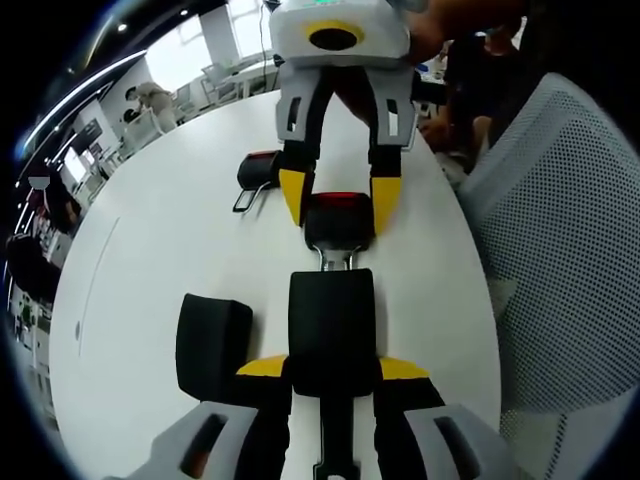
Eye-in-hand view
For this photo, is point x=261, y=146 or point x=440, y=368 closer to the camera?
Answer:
Point x=440, y=368
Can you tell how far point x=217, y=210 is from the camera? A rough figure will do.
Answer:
21 cm
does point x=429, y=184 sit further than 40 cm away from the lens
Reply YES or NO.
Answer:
NO
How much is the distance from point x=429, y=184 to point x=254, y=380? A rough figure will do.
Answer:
23 cm
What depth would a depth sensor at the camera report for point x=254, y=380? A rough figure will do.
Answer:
8 cm
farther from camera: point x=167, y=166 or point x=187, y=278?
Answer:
Point x=167, y=166
